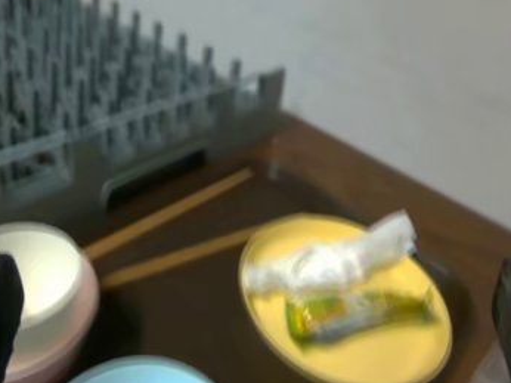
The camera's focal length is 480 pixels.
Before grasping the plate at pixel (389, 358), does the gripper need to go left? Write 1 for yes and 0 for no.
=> 0
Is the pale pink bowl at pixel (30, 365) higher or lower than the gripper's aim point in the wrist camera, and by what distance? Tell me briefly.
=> Around 176 mm down, I think.
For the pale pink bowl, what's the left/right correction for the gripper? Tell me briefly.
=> 131 mm left, more or less.
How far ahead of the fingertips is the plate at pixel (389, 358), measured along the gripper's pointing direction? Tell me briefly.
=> About 196 mm.
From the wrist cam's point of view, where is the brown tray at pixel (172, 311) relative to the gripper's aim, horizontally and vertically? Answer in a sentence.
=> Move the gripper 65 mm left and 228 mm down.
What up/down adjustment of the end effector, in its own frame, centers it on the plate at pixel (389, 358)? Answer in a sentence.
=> Go 258 mm down.
